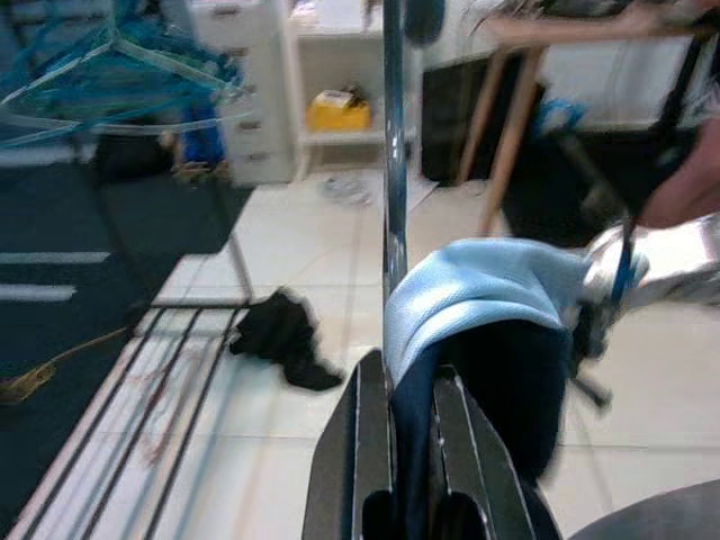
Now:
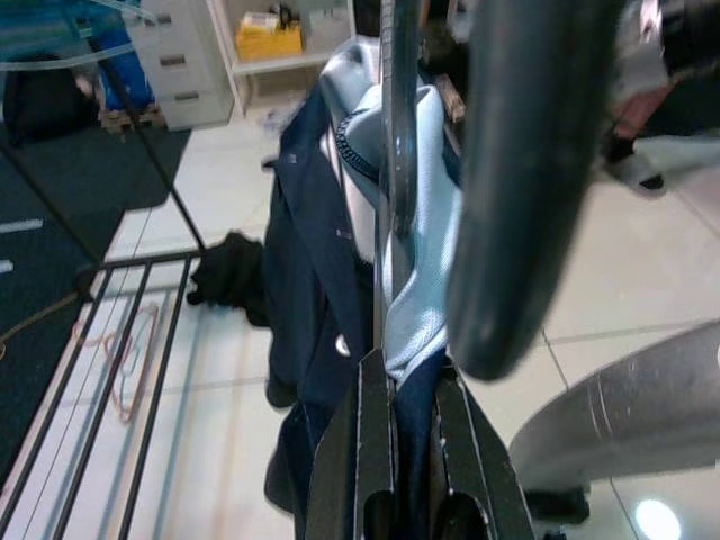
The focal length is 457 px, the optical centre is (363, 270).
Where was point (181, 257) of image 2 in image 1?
[229, 306]
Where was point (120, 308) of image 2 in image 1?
[163, 349]
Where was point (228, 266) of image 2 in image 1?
[273, 321]
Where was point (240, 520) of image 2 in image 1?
out of view
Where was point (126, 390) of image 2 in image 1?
[156, 431]
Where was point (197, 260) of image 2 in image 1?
[244, 311]
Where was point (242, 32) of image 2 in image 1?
[316, 105]
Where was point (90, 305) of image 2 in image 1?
[137, 341]
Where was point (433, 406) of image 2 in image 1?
on the gripper
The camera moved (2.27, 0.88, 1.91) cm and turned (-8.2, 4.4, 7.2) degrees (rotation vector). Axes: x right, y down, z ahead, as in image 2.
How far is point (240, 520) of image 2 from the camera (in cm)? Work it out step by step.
Match in image 1: out of view, so can't triangulate
Depth ~ 83.6 cm
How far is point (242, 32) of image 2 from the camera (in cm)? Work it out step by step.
Match in image 1: (316, 105)
Lens distortion: small
With the camera's turn undone = (316, 105) rotated by (8.2, -4.4, -7.2) degrees = (250, 34)
Parallax in x = 250 - 242 = 8 px, too small to triangulate
Depth ~ 174.4 cm
